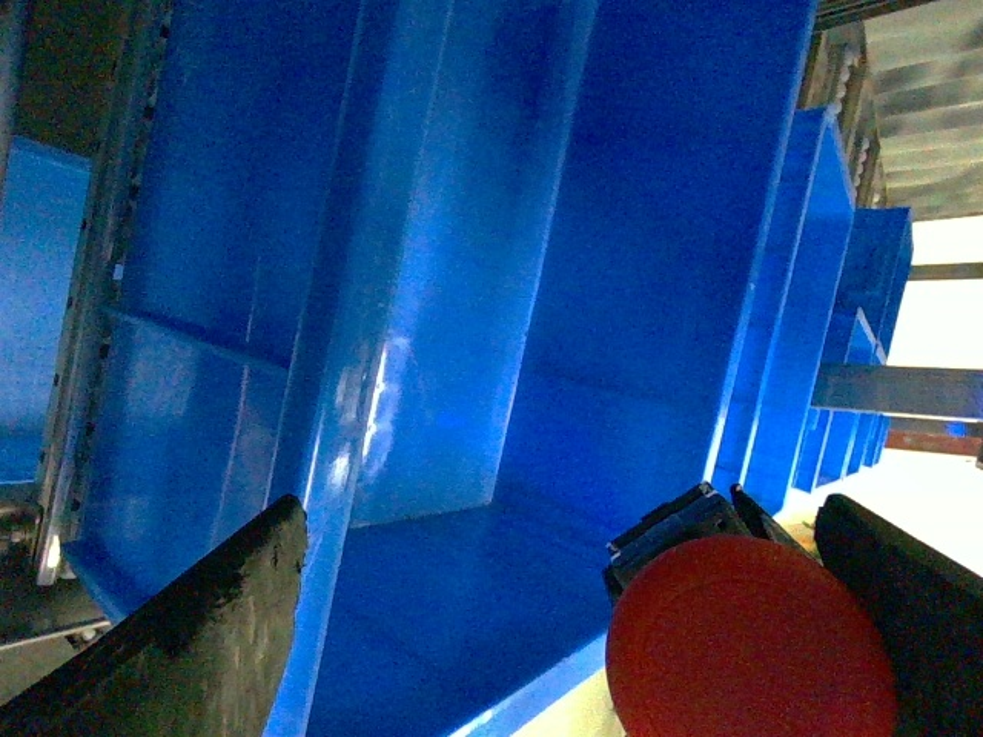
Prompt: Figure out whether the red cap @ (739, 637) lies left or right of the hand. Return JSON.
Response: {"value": "right"}

